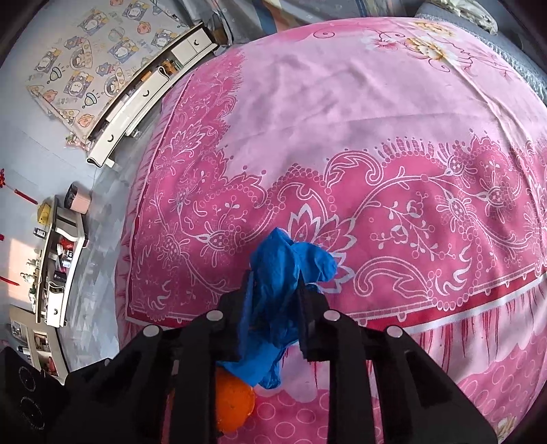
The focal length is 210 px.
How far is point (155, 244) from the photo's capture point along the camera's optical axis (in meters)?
0.185

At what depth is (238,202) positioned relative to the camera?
6.62 inches

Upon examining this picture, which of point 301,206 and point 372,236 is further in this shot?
point 301,206

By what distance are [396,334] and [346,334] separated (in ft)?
0.068

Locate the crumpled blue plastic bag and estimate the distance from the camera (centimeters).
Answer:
(284, 273), 10.6 centimeters

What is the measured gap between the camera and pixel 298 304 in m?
0.091

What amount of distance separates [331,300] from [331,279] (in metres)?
0.013

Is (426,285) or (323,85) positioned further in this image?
(323,85)

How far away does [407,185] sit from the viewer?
125 mm

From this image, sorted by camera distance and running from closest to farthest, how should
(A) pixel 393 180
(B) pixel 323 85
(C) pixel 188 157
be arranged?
1. (A) pixel 393 180
2. (B) pixel 323 85
3. (C) pixel 188 157

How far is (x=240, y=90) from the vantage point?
229mm

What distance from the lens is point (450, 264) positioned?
3.81 inches

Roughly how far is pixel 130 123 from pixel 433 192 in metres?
2.360

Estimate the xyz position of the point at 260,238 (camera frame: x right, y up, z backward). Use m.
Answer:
(-0.009, -0.012, -0.150)

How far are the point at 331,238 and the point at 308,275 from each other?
1.39 inches

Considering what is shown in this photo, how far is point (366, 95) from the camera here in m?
0.163

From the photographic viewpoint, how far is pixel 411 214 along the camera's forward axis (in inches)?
4.65

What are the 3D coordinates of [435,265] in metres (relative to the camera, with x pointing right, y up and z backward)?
(0.101, -0.027, -0.101)

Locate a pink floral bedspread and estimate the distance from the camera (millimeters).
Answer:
[359, 113], 158 millimeters

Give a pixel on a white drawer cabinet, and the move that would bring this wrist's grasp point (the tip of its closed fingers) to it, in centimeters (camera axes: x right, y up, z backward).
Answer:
[150, 89], offset (-126.0, 139.5, -142.6)
